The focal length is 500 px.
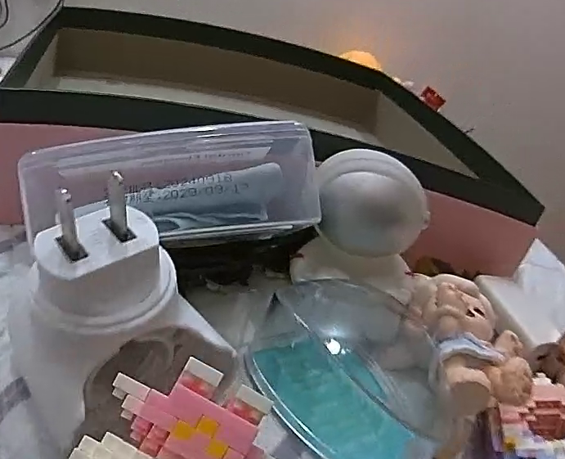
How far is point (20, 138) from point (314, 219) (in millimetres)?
111

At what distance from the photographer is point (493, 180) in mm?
304

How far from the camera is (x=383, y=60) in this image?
4.690 feet

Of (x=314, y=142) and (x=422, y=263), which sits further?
(x=422, y=263)

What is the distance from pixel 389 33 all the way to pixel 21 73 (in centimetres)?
135.5

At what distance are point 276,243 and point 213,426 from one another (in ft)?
0.36

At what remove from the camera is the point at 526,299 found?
0.25 meters

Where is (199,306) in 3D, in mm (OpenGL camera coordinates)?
(-30, -27, -177)

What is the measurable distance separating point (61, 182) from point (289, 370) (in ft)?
0.31

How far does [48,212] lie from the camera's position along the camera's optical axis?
136mm

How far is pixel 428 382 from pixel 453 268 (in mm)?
105

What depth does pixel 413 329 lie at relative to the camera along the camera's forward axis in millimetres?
191

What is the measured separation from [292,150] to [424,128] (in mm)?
246

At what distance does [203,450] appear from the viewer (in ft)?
0.30

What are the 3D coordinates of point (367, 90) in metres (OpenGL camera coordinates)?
(0.082, 0.128, -0.448)

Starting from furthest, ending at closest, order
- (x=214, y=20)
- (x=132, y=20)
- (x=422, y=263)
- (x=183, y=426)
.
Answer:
1. (x=214, y=20)
2. (x=132, y=20)
3. (x=422, y=263)
4. (x=183, y=426)

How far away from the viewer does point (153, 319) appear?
0.362 feet

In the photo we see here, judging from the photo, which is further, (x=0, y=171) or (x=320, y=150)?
(x=320, y=150)

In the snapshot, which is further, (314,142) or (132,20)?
(132,20)

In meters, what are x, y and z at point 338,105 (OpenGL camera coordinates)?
(0.054, 0.112, -0.448)

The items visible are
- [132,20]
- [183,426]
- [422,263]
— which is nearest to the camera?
[183,426]

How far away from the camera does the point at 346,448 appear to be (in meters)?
0.14

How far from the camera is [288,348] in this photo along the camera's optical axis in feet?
0.56
